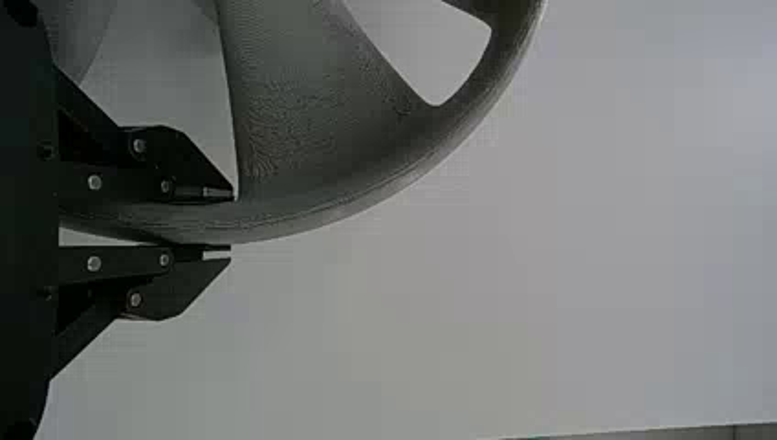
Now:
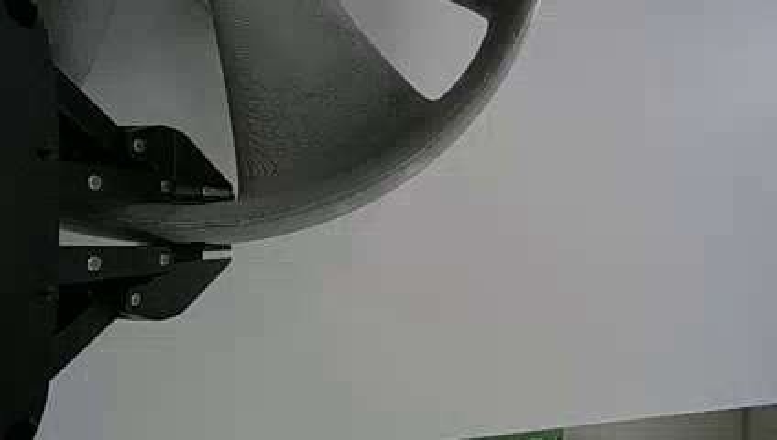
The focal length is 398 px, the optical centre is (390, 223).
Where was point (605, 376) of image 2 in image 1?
[588, 401]
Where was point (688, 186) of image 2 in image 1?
[671, 220]
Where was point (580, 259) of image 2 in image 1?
[565, 286]
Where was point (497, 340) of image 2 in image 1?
[484, 360]
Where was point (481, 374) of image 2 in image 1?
[466, 393]
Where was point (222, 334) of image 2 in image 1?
[221, 341]
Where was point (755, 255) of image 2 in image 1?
[735, 290]
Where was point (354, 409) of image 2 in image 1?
[343, 421]
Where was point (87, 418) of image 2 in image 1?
[87, 417]
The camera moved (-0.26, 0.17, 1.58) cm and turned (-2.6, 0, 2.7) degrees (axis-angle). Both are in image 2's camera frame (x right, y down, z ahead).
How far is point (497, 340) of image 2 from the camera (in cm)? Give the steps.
Same point in image 1: (484, 360)
Lens distortion: small
With the camera's turn undone = (484, 360) rotated by (2.6, 0, -2.7) degrees = (489, 336)
Disparity in x = 489 − 497 = -8 px, too small to triangulate
Estimated depth ≈ 28.2 cm
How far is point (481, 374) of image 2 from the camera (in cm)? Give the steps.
Same point in image 1: (466, 393)
Lens distortion: small
With the camera's turn undone = (466, 393) rotated by (2.6, 0, -2.7) degrees = (472, 368)
Disparity in x = 472 − 481 = -9 px, too small to triangulate
Estimated depth ≈ 28.1 cm
